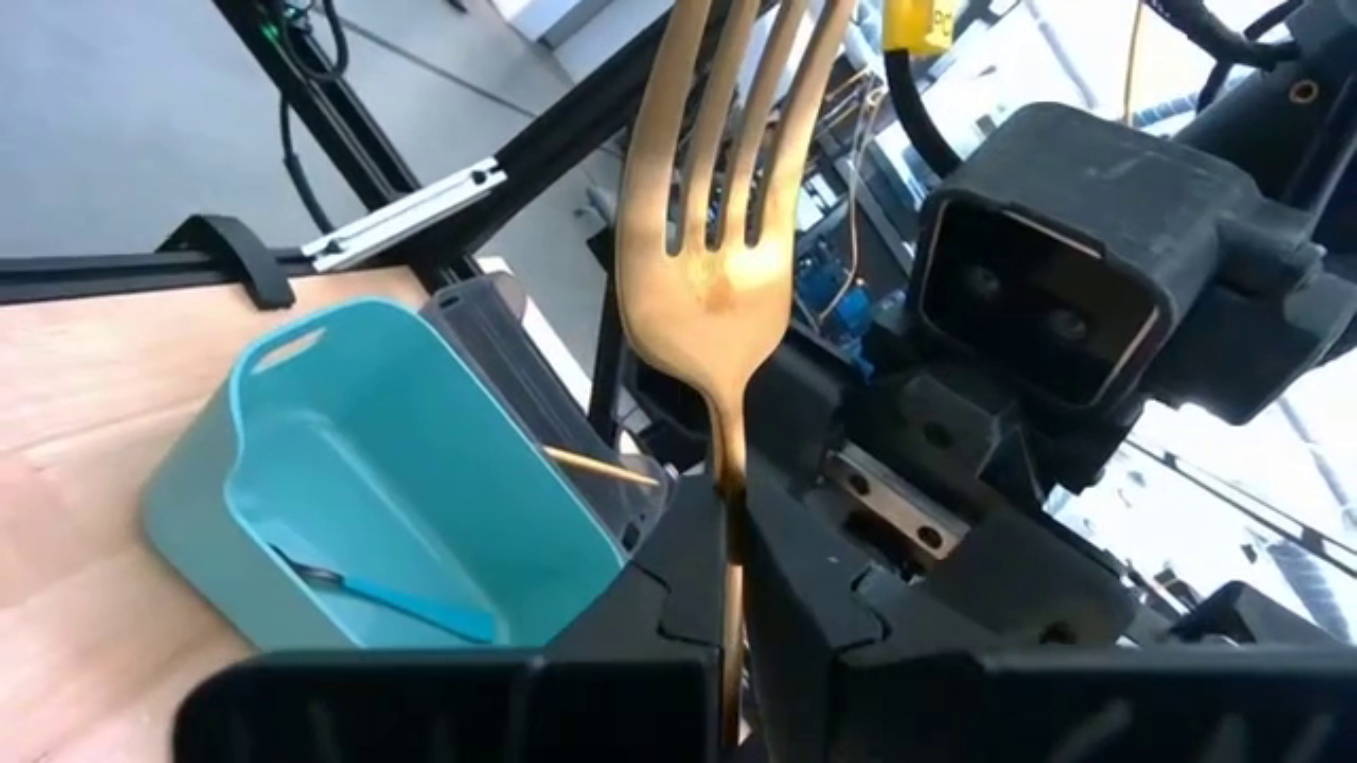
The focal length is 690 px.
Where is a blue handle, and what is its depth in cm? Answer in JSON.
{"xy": [463, 622], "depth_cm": 36.2}
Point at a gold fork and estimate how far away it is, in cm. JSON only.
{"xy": [705, 293], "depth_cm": 10.5}
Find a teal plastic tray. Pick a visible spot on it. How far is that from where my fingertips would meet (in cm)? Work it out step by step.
Where the fingertips would meet: at (739, 502), depth: about 10.9 cm
Teal plastic tray: at (355, 458), depth: about 36.6 cm
Forward = object depth - fingertip depth = 36.6 - 10.9 = 25.7 cm
Right of the fingertips: about -18.1 cm
Down from the fingertips: about 2.1 cm
Distance = sqrt(forward^2 + right^2 + down^2) = sqrt(25.7^2 + (-18.1)^2 + 2.1^2) = 31.5 cm
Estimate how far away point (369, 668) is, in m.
0.034
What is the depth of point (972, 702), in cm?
4.2
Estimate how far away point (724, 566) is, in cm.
7.5
